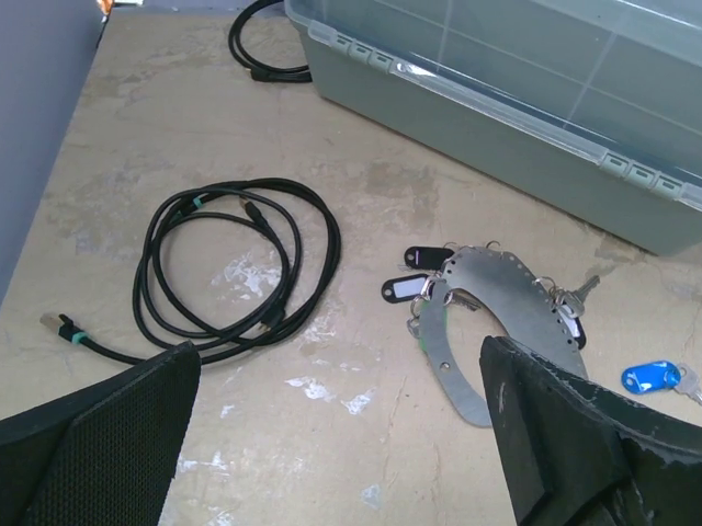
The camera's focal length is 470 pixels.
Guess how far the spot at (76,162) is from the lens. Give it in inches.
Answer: 19.7 in
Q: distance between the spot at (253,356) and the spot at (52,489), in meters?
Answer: 0.338 m
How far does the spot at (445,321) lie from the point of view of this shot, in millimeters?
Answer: 406 mm
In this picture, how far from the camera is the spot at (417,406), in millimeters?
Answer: 383 mm
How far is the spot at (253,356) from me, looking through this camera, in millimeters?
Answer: 407 mm
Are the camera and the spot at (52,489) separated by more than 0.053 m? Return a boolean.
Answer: true
